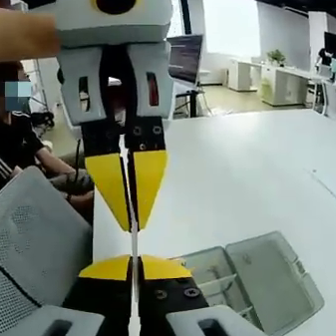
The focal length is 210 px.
How far from the camera would you say point (182, 304) is?
=> 0.067 m
From the camera's point of view, how much farther is point (168, 182) than point (21, 314)?
=> 0.341 m
Camera distance of point (216, 25)?
=> 3.785 m
Please tell me the depth of point (160, 153) as seen from the camera.
=> 0.126 m
